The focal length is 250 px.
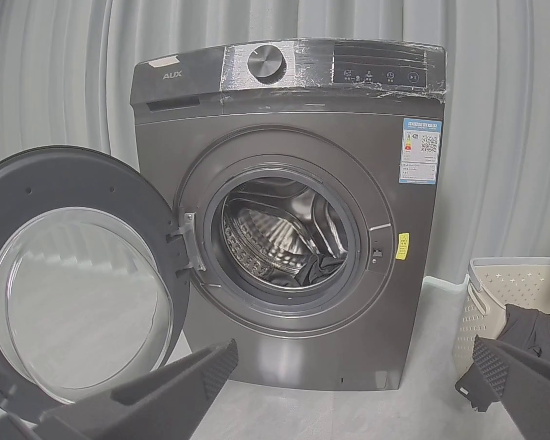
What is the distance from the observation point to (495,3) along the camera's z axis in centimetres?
51.3

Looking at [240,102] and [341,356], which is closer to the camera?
[240,102]

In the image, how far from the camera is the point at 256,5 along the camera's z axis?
32.14 inches

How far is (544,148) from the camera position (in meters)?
0.657

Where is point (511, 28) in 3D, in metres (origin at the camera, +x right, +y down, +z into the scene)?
(0.860, -0.782, 0.534)

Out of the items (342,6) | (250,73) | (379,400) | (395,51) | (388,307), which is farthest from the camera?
(342,6)

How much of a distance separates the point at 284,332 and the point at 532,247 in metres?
1.210

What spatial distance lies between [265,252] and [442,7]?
3.507 feet

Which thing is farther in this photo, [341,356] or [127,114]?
[127,114]

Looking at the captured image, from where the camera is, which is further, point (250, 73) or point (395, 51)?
point (250, 73)

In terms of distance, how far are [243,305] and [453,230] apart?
0.926m

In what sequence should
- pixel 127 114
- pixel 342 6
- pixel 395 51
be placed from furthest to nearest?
pixel 127 114, pixel 342 6, pixel 395 51

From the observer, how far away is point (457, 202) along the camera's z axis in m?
0.877

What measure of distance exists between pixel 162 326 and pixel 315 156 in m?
0.400

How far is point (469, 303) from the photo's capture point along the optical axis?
0.543m

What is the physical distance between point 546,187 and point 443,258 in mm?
604

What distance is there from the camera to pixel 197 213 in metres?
0.538

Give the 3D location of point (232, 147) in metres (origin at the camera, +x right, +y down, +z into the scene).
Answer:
(-0.080, -0.132, 0.467)

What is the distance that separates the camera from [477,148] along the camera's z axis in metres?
0.761

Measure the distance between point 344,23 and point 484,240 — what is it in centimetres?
112.2

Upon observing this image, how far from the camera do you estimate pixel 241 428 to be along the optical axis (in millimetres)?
575

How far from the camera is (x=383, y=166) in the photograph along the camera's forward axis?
39.2 centimetres

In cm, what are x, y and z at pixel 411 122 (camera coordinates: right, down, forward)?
(21.5, -16.3, 35.3)
